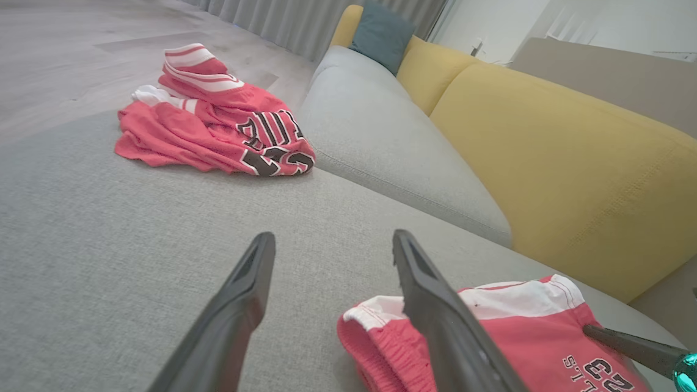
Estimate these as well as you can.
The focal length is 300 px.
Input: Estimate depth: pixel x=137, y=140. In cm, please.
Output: ~27.1 cm
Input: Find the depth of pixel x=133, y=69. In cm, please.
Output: ~127.6 cm
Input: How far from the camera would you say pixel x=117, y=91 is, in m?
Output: ~1.067 m
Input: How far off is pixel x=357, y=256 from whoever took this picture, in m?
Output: ~0.281 m
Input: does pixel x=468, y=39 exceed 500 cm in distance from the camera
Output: nope
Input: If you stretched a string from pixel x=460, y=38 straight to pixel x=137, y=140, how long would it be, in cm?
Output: ~275.4 cm
